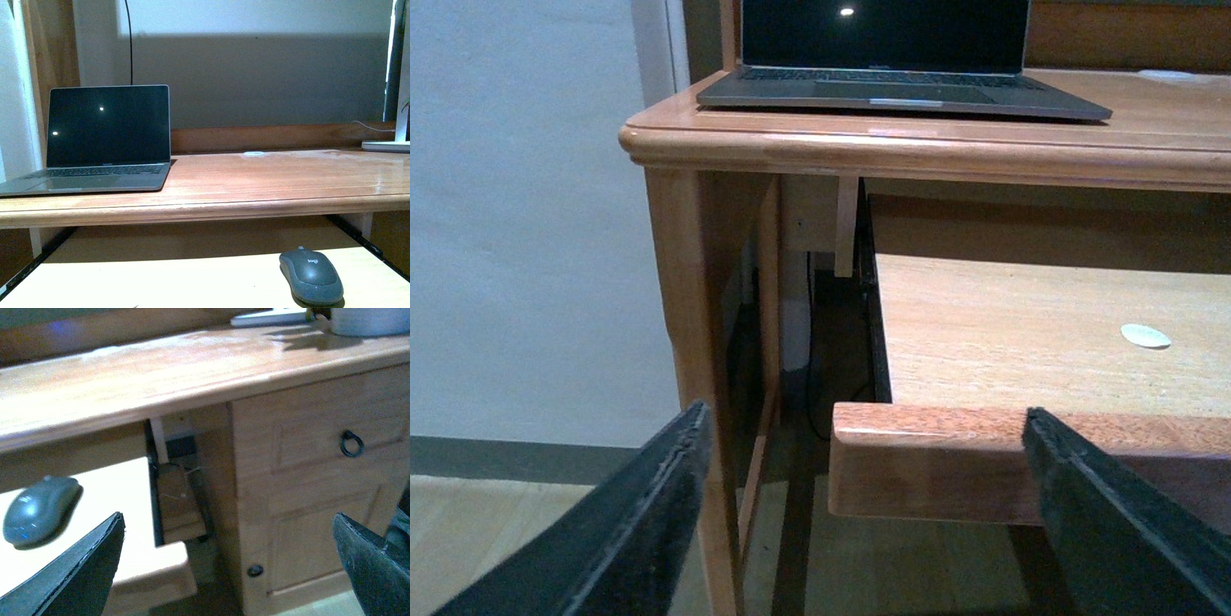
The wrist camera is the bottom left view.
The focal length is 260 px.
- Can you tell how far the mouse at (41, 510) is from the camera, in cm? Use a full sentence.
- The camera sees the mouse at (41, 510) at a depth of 24.0 centimetres.
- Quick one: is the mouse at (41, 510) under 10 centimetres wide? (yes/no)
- Yes
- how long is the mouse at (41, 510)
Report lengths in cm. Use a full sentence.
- The longest measurement of the mouse at (41, 510) is around 8.0 centimetres.
